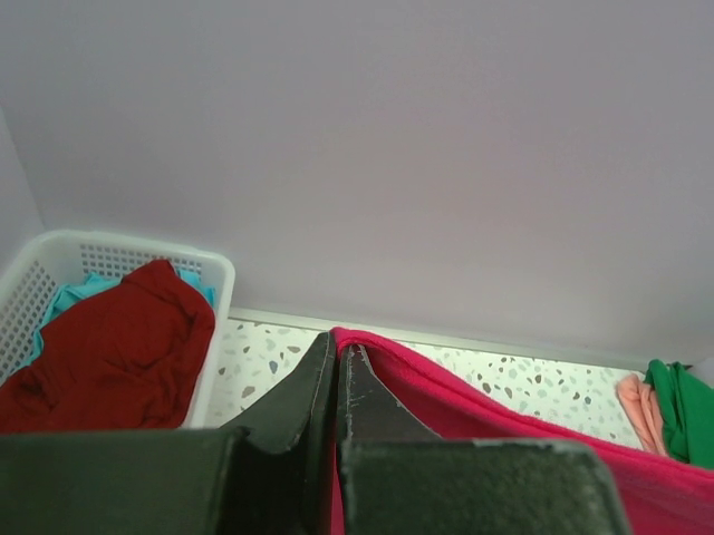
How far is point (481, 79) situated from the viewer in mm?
444

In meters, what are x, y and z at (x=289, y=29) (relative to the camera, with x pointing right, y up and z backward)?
(-0.070, 0.227, -0.406)

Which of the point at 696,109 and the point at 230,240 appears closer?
the point at 696,109

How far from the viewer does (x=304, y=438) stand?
0.069m

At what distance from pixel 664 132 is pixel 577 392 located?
0.471 meters

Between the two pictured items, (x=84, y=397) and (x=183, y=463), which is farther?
(x=84, y=397)

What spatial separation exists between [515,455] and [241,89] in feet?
1.587

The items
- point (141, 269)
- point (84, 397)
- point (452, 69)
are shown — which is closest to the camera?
point (452, 69)

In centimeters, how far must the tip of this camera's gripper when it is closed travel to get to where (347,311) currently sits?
58.8

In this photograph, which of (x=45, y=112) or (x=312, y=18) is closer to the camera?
(x=312, y=18)

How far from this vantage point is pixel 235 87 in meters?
0.447

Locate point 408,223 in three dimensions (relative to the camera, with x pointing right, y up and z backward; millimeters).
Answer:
(60, 64, -590)

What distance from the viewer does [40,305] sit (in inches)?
22.33

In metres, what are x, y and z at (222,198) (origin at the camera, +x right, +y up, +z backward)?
(-0.181, 0.092, -0.555)

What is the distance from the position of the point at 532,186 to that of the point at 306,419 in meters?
0.536

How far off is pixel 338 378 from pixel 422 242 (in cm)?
52.3

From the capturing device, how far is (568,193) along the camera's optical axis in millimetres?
556

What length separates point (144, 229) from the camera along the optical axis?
59.2cm

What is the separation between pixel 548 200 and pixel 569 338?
1.185 feet

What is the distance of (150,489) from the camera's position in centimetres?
3.0

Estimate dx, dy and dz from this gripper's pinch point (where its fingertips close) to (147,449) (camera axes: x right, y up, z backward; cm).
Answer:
(-0.8, 1.1, 11.6)

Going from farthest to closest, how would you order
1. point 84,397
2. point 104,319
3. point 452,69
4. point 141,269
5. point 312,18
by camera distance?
point 141,269 → point 104,319 → point 84,397 → point 452,69 → point 312,18

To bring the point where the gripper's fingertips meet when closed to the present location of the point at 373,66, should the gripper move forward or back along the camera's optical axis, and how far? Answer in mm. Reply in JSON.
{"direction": "forward", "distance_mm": 285}

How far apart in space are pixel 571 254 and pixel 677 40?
0.984 ft

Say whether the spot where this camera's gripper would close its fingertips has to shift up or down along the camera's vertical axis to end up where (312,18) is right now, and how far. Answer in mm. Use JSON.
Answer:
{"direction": "up", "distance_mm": 259}

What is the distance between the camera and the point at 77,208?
0.565 metres

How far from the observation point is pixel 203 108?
464 millimetres
